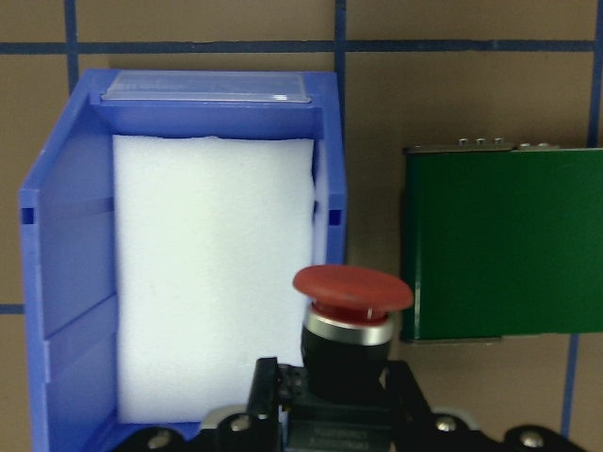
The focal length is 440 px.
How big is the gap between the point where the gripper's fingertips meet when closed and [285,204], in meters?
0.219

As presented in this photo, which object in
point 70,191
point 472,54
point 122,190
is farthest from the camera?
point 472,54

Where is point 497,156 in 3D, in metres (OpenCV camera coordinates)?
(0.151, -0.054, 0.343)

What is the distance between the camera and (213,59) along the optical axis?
38.4cm

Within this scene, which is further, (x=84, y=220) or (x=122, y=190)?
(x=122, y=190)

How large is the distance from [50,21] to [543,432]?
0.451m

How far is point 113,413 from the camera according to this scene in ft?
1.241

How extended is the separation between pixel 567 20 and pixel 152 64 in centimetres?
37.6

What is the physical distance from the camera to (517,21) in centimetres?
39.3

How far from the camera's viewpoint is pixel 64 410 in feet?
0.984

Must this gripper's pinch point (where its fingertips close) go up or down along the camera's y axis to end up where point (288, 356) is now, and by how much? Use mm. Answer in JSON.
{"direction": "down", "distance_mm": 54}

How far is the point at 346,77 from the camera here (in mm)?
399

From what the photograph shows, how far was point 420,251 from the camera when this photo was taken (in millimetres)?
351

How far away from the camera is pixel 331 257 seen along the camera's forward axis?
0.932ft

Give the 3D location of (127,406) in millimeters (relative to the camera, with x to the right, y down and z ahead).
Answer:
(-158, 161, 387)

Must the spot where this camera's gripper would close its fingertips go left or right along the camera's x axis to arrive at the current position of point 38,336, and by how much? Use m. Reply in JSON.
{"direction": "left", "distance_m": 0.181}

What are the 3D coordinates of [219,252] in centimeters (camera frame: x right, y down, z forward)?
(-7.4, 2.4, 37.1)

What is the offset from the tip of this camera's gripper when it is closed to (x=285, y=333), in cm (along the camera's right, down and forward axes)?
(-2.9, 3.4, 21.1)

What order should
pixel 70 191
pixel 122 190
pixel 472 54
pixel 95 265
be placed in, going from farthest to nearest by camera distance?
pixel 472 54 → pixel 122 190 → pixel 95 265 → pixel 70 191

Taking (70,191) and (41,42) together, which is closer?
(70,191)

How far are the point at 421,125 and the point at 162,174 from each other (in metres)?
0.239

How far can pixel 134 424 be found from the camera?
1.270ft

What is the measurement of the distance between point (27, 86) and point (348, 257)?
0.327m

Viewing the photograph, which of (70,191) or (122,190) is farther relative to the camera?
(122,190)

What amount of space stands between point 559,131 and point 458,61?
0.390 ft

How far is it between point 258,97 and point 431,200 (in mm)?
157

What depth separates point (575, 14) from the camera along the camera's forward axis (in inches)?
15.46
